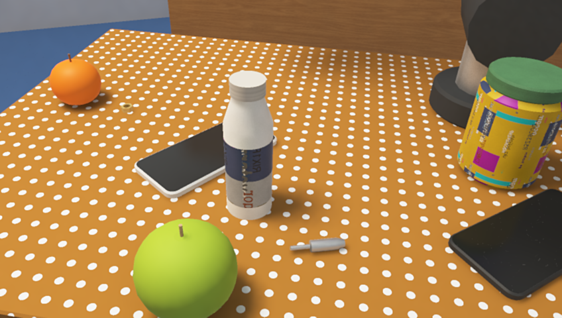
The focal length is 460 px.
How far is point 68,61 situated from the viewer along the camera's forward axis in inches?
22.45

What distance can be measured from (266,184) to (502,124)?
9.14 inches

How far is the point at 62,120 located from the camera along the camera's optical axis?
1.848ft

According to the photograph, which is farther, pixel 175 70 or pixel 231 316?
pixel 175 70

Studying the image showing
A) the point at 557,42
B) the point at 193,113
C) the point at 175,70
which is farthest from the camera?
the point at 175,70

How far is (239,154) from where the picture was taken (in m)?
0.389

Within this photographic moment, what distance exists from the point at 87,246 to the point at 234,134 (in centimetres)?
16.3

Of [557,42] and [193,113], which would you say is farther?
[193,113]

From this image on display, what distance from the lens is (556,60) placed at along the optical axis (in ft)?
3.348

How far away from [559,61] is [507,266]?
0.826 m

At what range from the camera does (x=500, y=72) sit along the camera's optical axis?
0.438 metres

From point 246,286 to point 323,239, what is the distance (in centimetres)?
7.8

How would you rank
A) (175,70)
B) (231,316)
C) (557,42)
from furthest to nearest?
(175,70) → (557,42) → (231,316)

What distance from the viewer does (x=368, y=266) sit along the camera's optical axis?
0.390 metres

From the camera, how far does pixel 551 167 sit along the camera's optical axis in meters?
0.514

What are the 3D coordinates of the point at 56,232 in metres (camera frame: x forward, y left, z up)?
(0.412, 0.201, -0.066)

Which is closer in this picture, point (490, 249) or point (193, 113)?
point (490, 249)

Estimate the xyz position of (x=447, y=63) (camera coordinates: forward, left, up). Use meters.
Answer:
(0.738, -0.267, 0.153)

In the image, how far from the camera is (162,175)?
0.470 metres

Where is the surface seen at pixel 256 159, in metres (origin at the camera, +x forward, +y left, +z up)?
(0.393, 0.021, 0.000)

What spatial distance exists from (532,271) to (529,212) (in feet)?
0.259

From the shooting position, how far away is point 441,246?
412 millimetres

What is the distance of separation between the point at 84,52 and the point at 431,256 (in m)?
0.609
